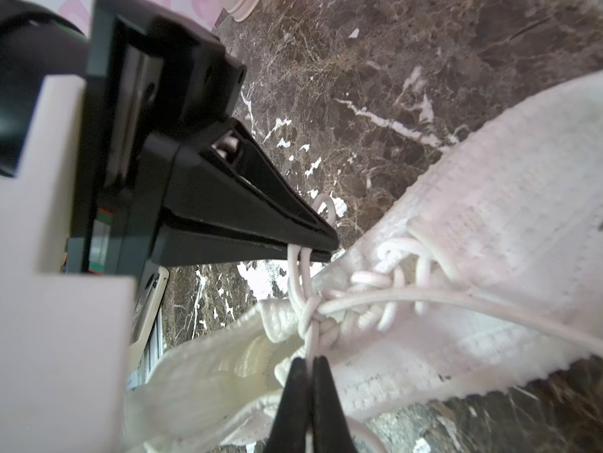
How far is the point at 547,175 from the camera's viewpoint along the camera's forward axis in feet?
0.318

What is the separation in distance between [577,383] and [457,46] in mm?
179

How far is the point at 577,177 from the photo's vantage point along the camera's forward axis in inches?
3.59

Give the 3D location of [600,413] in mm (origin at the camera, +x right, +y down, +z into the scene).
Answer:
(115, 67, 93)

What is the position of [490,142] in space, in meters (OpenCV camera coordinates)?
(0.081, -0.034, 0.106)

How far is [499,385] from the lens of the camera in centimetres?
10.2

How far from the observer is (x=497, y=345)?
0.316ft

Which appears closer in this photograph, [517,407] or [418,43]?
[517,407]

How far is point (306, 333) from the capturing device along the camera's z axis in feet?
0.355

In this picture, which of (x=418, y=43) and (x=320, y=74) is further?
(x=320, y=74)

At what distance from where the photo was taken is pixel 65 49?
0.288ft

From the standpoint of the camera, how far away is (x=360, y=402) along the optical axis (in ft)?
0.407

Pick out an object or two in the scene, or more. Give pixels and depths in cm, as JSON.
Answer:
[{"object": "knot", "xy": [313, 313], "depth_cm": 11.0}]

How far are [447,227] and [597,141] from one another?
0.056m

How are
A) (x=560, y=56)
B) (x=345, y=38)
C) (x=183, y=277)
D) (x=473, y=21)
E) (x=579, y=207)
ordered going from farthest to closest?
(x=183, y=277)
(x=345, y=38)
(x=473, y=21)
(x=560, y=56)
(x=579, y=207)

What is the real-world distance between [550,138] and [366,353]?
0.113m

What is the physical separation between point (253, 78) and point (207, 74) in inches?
10.63

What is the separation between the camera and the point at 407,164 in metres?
0.167
